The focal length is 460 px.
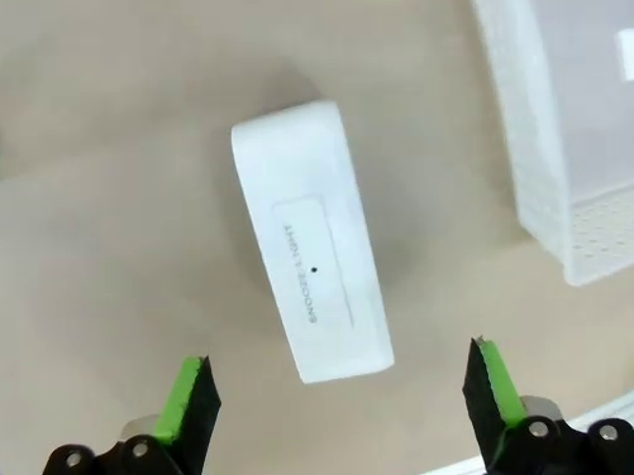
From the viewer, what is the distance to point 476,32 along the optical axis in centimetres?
24.1

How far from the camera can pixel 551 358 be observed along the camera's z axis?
0.312m

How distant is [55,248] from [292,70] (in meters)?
0.185

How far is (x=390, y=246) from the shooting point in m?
0.276

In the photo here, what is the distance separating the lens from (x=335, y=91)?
24.7cm

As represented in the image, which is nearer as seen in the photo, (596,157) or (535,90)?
(535,90)

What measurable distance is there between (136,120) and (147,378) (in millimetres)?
173

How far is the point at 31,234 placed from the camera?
10.14 inches

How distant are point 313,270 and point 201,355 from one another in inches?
5.19

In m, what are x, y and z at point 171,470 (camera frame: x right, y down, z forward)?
(-0.032, 0.052, 0.089)

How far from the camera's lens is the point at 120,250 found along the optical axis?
265mm

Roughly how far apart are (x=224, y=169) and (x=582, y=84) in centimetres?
23.3

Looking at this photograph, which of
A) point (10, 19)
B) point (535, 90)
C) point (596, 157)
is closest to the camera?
point (535, 90)

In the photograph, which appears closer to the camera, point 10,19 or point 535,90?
point 535,90

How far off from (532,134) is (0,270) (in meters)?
0.340

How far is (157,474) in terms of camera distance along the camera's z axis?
0.088 m

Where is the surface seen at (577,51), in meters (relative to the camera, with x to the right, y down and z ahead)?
(0.167, -0.120, 0.244)

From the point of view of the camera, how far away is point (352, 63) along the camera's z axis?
0.798ft

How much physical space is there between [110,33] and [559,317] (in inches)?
13.93

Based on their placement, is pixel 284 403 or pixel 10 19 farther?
pixel 284 403

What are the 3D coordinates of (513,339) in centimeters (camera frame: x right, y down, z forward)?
(14.1, 7.3, 30.3)

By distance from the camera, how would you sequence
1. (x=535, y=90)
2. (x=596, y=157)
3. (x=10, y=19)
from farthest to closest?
(x=596, y=157) → (x=10, y=19) → (x=535, y=90)

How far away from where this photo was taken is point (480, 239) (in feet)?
0.913
